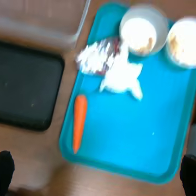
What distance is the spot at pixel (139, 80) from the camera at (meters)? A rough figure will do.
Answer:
0.46
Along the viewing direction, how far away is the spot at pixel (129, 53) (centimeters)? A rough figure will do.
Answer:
46
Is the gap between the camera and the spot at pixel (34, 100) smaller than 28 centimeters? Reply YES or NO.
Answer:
NO
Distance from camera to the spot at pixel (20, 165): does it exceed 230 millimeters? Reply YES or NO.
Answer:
YES
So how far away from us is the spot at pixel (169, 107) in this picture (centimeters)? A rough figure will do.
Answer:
46
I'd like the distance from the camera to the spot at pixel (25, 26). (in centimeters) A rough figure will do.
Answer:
44
